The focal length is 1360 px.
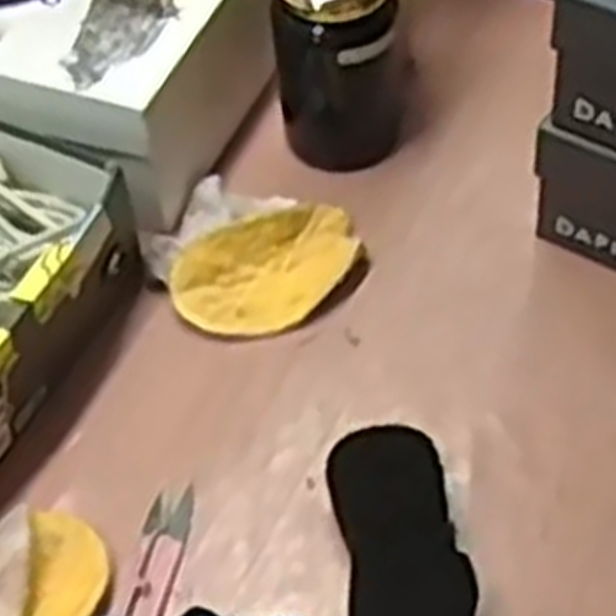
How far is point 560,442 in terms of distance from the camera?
2.455ft

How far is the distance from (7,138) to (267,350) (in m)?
0.203

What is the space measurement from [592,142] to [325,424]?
0.217 meters

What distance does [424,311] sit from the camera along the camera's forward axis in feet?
2.671

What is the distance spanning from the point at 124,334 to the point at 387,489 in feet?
0.636

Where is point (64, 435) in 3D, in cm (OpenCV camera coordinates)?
(-13.8, 7.2, 77.3)

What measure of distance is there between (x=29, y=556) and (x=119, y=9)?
1.113ft

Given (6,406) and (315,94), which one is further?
(315,94)

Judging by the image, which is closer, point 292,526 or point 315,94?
point 292,526

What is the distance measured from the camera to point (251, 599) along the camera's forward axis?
0.713m

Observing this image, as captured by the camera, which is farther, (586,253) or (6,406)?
(586,253)

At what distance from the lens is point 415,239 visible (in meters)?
0.840

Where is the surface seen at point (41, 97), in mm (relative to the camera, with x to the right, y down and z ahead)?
(-157, -124, 805)

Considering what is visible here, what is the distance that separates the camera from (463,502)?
0.729 meters

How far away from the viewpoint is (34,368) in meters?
0.778

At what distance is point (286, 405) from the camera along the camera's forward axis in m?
0.778

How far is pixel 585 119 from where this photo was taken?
0.743 metres

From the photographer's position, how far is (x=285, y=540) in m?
0.734

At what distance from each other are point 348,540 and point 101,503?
14.0cm

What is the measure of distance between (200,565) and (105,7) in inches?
13.62

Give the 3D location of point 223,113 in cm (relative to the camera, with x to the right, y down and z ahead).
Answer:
(-5.5, -12.6, 87.9)
